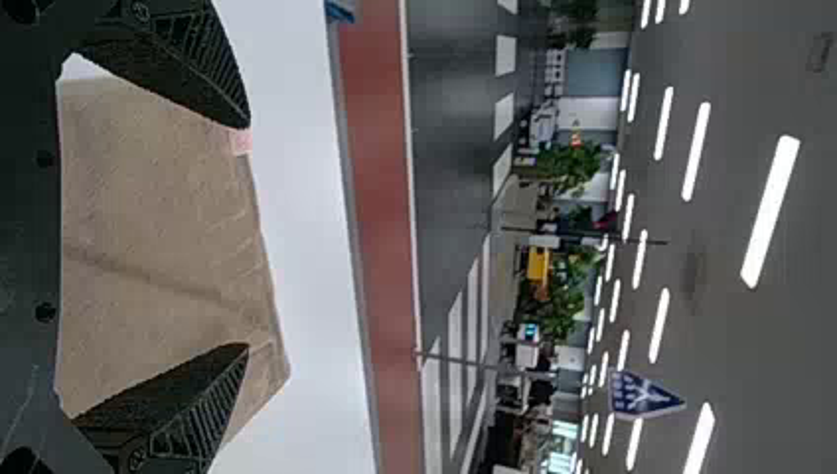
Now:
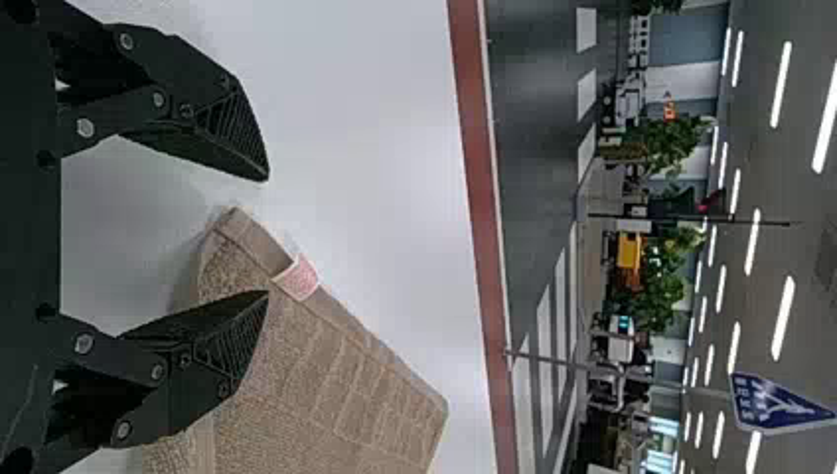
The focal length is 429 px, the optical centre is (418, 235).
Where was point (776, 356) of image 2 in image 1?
[654, 359]
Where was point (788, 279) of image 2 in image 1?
[664, 291]
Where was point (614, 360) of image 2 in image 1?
[521, 366]
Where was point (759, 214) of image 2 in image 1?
[645, 234]
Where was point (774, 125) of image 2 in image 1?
[658, 157]
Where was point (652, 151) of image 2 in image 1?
[560, 172]
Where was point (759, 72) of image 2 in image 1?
[649, 110]
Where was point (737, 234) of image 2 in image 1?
[628, 251]
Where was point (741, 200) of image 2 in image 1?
[633, 221]
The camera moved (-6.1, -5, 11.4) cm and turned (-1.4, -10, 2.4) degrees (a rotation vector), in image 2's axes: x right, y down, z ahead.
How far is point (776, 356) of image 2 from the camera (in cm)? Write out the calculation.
Match in image 1: (654, 359)
Lens distortion: small
Corrected for the turn = (654, 359) rotated by (1.4, 10, -2.4) degrees = (767, 350)
Disparity in x = 767 − 776 = -9 px, too small to triangulate
Depth ≈ 563.9 cm
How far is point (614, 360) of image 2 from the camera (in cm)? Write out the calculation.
Match in image 1: (521, 366)
Lens distortion: small
Corrected for the turn = (521, 366) rotated by (1.4, 10, -2.4) degrees = (609, 356)
Disparity in x = 609 − 614 = -5 px, too small to triangulate
Depth ≈ 746.8 cm
